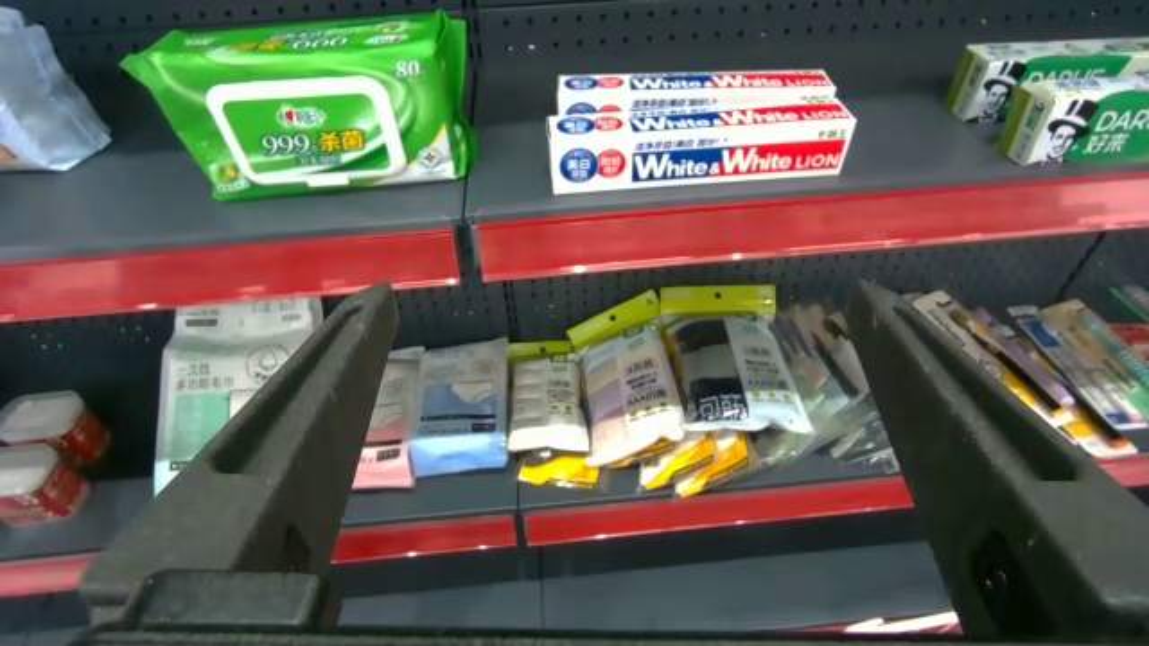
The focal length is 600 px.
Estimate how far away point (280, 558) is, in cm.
7.8
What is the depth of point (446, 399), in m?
0.77
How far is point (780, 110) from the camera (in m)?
0.41
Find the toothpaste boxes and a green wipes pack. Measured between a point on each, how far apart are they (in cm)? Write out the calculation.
Toothpaste boxes: at (701, 135), depth ≈ 40.1 cm
Green wipes pack: at (315, 108), depth ≈ 38.5 cm
Gap in the image plane ≈ 25.2 cm
Depth gap = 40.1 - 38.5 = 1.6 cm
Total distance = √(gap in the image plane² + depth gap²) = √(25.2² + 1.6²) = 25.3 cm
